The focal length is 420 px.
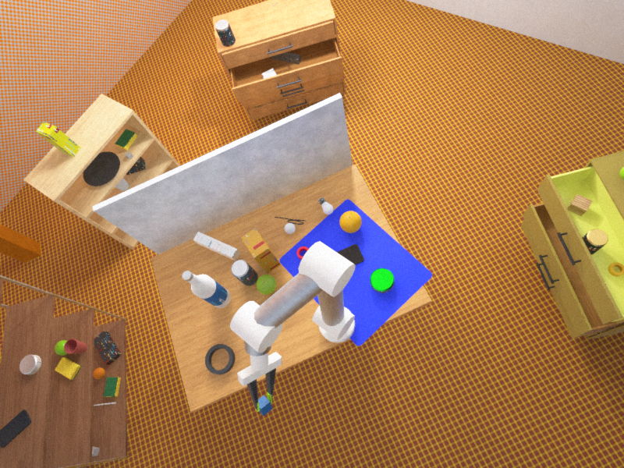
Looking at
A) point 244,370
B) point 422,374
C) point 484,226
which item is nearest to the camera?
point 244,370

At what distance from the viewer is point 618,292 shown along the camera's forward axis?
1.638m

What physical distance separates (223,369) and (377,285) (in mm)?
615

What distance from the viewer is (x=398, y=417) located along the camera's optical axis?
2.120m

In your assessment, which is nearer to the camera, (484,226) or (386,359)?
(386,359)

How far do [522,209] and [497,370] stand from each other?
0.925m

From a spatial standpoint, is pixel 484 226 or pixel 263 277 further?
pixel 484 226

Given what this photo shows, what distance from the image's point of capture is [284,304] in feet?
3.446

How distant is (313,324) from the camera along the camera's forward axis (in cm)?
150.0

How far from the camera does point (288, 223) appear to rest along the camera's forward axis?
5.351 feet

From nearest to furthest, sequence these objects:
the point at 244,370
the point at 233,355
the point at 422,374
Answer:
the point at 244,370 → the point at 233,355 → the point at 422,374

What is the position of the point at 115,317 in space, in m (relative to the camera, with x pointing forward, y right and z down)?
(2.598, -1.211, 0.517)

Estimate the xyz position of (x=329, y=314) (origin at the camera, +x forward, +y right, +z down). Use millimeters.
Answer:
(1234, 51, 237)

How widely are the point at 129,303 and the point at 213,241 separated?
1295 mm

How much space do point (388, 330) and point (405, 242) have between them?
518 mm

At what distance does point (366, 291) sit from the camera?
151.3cm

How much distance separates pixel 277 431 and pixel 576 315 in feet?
5.028

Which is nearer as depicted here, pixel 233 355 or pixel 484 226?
pixel 233 355

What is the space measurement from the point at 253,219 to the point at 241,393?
1.111 m

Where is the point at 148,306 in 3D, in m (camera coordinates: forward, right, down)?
(2.591, -1.005, 0.444)

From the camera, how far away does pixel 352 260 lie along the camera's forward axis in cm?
155.7

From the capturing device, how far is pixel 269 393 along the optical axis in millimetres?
1249

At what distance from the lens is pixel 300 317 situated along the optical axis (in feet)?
4.981
